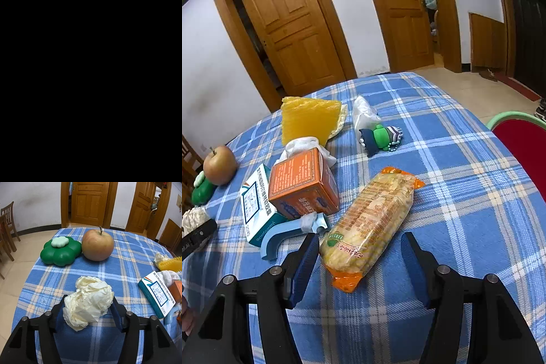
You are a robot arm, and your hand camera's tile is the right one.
Operator: Find the distance between the orange biscuit packet seen at x=371, y=221 and the camera. No need to be exact.
Robot: Its depth is about 12 cm.
Operator: From the camera, how far is the teal medicine box seen at x=256, y=202? No need to be exact.
Robot: Its depth is about 15 cm.
Operator: Could you estimate how far the spot at pixel x=292, y=92 is from the camera? No need to be exact.
Robot: Approximately 184 cm.
Operator: Is the spot at pixel x=262, y=201 less than 30 cm out from the lens? Reply YES or NO.
Robot: YES
Operator: Tell me the distance from the viewpoint to the spot at pixel x=448, y=226. No need to be exact.
Robot: Roughly 12 cm.
Operator: Give me the depth of the spot at pixel x=283, y=94. No need to be exact.
Robot: Close to 190 cm.
Operator: How far does the spot at pixel x=307, y=223 lie from the point of view of this shot? No need to be exact.
Robot: It's about 13 cm away.
